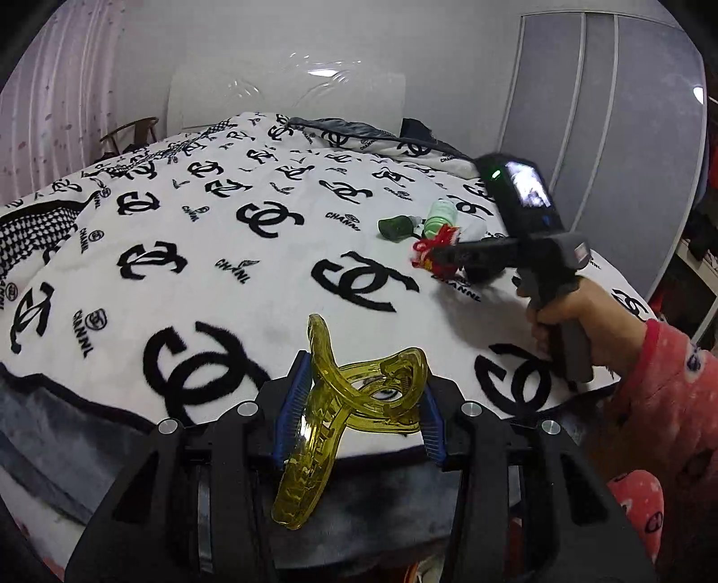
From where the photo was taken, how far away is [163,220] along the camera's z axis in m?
0.34

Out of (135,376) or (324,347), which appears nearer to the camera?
(324,347)

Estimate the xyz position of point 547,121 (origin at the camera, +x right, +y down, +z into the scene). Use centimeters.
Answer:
(154.2, -141.0, 156.7)

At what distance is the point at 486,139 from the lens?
216.4 centimetres

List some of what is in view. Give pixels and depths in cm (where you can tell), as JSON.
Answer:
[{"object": "white headboard", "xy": [288, 98], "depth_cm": 155.4}, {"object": "wooden chair", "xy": [139, 133]}]

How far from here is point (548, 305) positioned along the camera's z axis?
0.20 metres

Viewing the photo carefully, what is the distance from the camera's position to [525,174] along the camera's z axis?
20.1 centimetres

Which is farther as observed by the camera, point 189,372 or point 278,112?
point 278,112

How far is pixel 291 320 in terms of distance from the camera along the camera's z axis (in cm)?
23.2

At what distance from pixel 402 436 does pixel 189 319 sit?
0.20 m

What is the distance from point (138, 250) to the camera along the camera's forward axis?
267 millimetres

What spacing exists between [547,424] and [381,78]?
2240 mm

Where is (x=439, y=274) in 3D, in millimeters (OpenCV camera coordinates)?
(96, -20, 326)

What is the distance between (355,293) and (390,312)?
0.04 m

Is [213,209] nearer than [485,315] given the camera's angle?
No

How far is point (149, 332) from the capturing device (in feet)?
0.59

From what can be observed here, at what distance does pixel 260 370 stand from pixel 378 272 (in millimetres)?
171

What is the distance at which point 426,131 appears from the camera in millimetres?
1854
